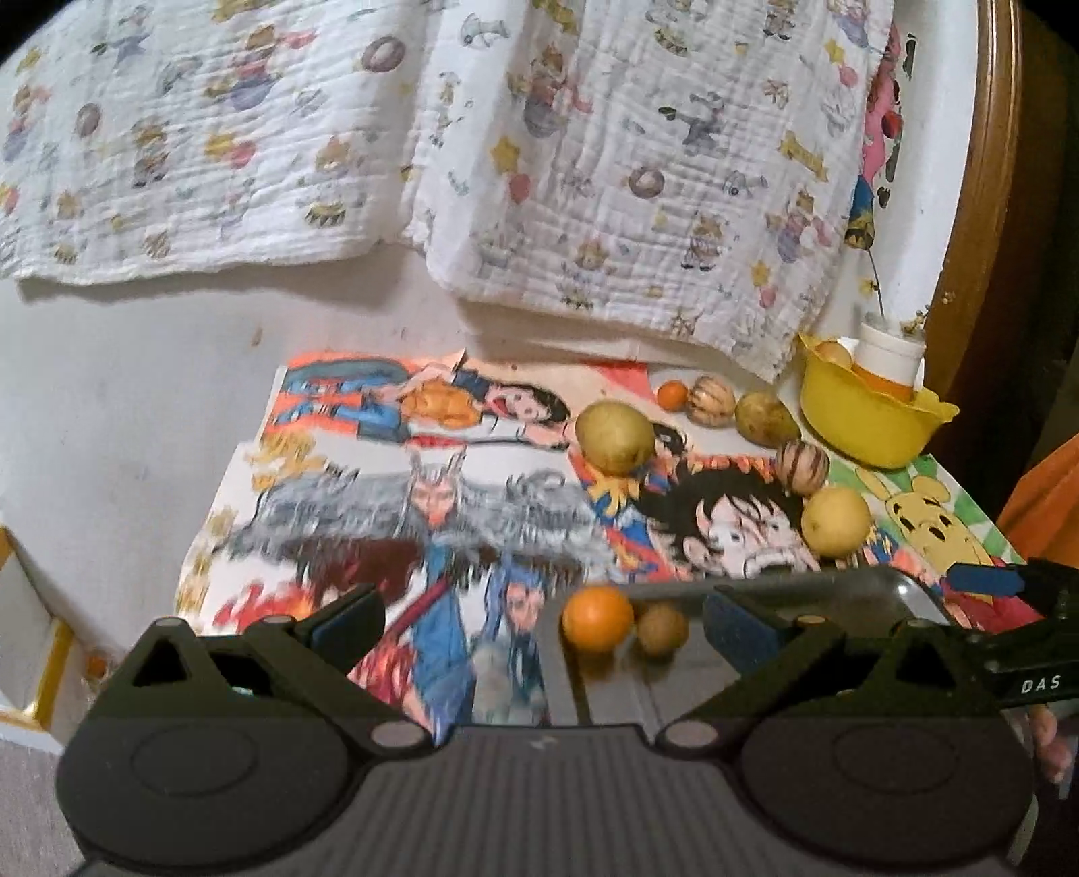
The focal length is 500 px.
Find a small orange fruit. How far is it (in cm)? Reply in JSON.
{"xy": [597, 616], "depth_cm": 23.3}
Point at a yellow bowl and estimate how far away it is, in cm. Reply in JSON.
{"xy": [870, 428], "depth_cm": 45.4}
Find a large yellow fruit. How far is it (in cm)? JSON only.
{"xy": [837, 519], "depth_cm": 32.3}
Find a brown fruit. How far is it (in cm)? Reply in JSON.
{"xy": [709, 406], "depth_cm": 47.7}
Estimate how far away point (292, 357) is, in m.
0.44
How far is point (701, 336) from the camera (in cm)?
51.0
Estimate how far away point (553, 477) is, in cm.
36.7
